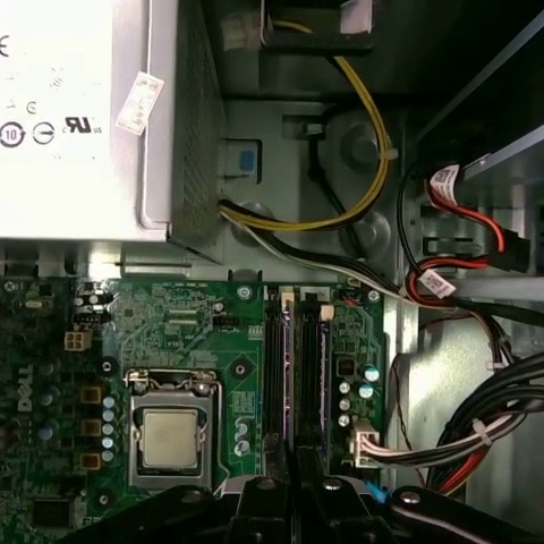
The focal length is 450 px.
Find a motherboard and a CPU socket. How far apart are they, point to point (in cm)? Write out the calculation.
Motherboard: pixel (107, 393), depth ≈ 25.1 cm
CPU socket: pixel (175, 405), depth ≈ 24.6 cm
Difference across the image ≈ 4.0 cm
Depth difference = 25.1 − 24.6 = 0.5 cm
Straight-line distance = √(difference across the image² + depth difference²) = √(4.0² + 0.5²) = 4.0 cm
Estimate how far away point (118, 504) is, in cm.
25.1
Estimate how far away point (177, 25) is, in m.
0.114
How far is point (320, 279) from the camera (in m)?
0.259
